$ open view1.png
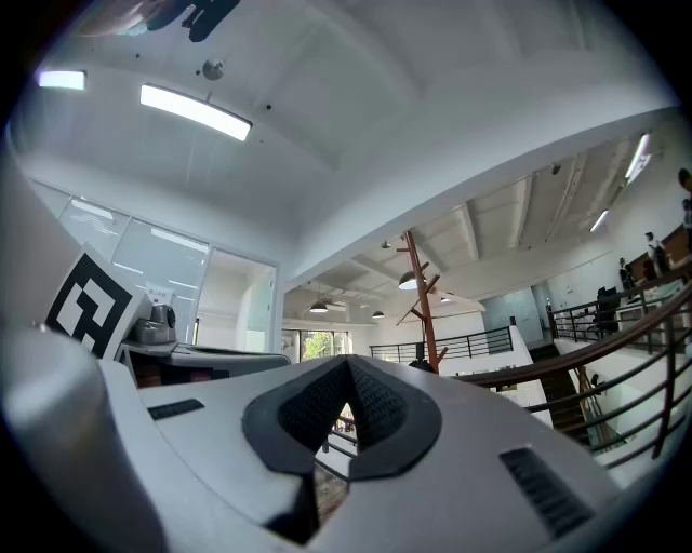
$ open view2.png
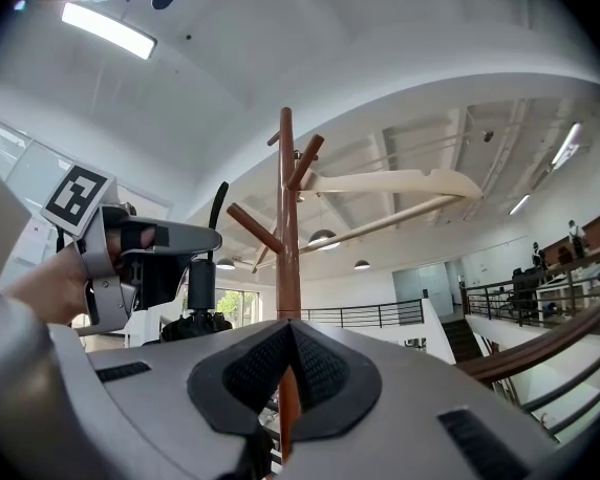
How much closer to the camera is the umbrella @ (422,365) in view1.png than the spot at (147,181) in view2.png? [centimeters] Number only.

95

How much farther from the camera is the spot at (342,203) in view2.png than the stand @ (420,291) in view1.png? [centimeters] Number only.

340

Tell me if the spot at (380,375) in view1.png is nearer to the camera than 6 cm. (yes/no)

No

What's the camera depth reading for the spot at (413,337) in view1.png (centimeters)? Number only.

618

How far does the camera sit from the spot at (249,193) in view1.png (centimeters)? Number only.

245

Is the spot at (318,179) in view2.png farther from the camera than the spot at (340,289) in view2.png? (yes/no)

No

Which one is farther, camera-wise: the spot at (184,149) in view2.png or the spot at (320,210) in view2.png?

spot at (320,210) in view2.png

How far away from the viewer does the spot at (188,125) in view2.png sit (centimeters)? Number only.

185

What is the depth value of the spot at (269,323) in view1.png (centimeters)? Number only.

213

